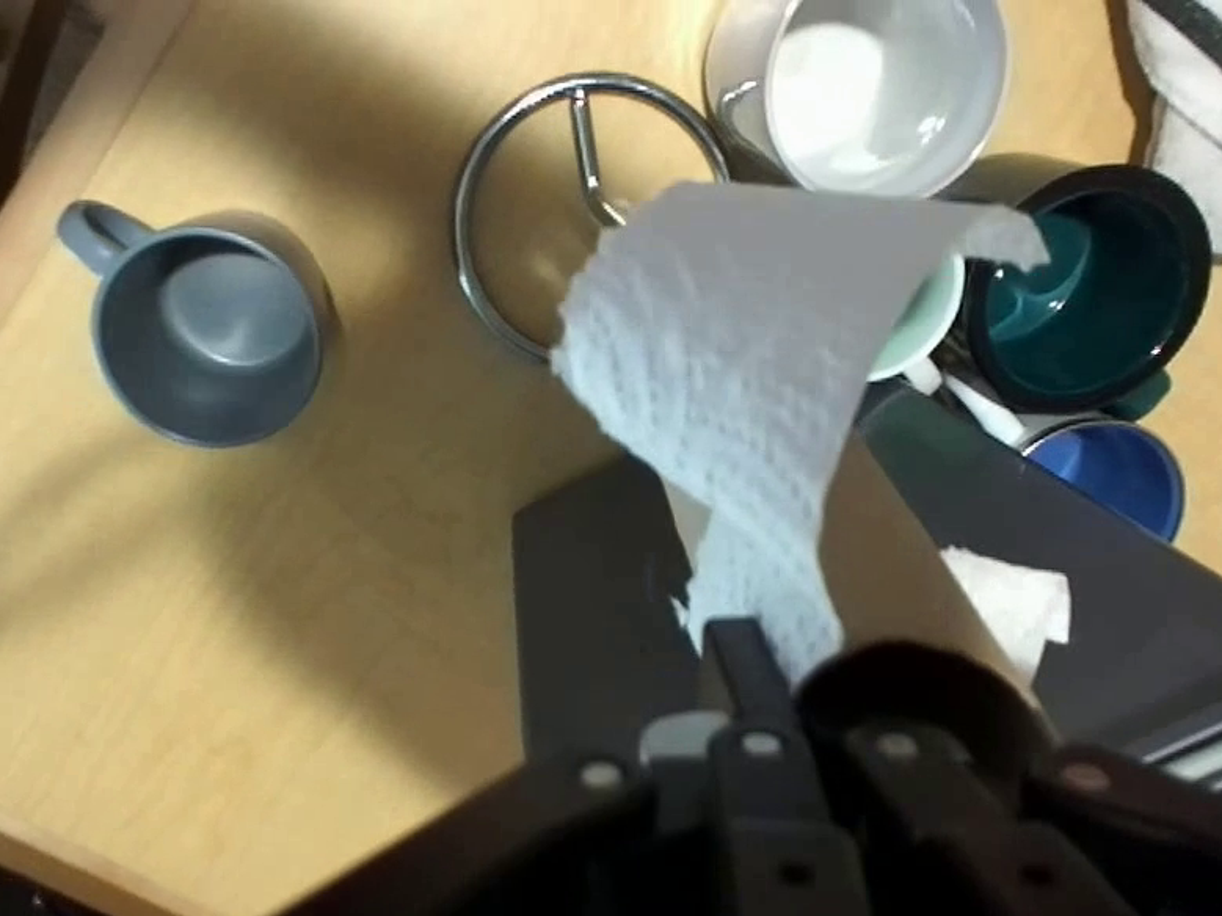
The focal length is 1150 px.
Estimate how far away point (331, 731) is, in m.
0.65
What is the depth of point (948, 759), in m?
0.12
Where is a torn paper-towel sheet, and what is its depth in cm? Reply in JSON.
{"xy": [661, 358], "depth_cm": 18.4}
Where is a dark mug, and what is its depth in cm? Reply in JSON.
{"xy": [1073, 327], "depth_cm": 54.4}
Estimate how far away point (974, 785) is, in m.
0.12
